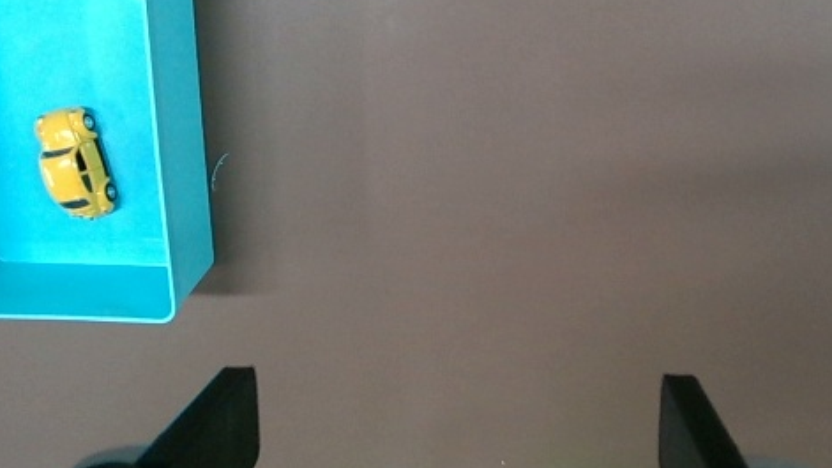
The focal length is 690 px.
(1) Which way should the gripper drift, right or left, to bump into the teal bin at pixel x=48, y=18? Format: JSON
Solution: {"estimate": "left"}
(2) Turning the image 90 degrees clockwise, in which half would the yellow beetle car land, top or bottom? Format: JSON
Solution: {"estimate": "top"}
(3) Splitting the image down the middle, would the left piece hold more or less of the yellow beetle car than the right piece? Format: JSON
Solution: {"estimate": "more"}
